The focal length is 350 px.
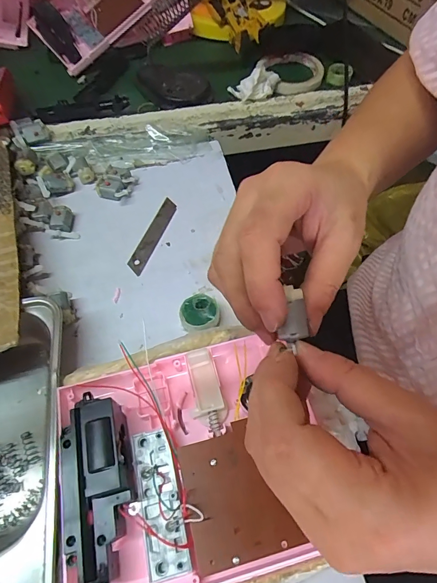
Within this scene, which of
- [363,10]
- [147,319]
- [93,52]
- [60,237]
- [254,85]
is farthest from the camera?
[363,10]

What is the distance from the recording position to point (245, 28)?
1.705 feet

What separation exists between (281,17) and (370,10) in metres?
0.140

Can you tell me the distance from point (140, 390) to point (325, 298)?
143 mm

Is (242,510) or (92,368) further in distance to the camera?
(92,368)

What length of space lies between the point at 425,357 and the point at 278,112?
34.8 cm

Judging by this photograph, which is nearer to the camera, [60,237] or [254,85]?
[60,237]

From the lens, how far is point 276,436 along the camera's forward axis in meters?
0.131

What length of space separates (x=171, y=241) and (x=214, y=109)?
21.1cm

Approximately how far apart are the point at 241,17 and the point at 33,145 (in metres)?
0.370

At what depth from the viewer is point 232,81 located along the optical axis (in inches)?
19.57

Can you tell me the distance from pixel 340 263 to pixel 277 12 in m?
0.600

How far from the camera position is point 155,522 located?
0.671ft

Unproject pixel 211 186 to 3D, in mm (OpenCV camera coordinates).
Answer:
(-8, -118, 401)

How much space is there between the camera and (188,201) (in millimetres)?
389

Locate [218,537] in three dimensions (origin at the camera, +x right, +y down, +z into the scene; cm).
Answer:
(0.0, 14.0, 20.2)

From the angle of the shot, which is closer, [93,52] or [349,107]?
[349,107]

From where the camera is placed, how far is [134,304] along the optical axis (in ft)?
1.059

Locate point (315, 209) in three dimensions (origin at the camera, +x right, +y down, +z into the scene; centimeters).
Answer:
(5.2, -4.4, 18.9)

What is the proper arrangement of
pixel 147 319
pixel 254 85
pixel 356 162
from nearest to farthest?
1. pixel 356 162
2. pixel 147 319
3. pixel 254 85

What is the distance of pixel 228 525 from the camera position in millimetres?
204

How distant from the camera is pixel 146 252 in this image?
35.2 centimetres

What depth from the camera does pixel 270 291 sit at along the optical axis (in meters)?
0.163
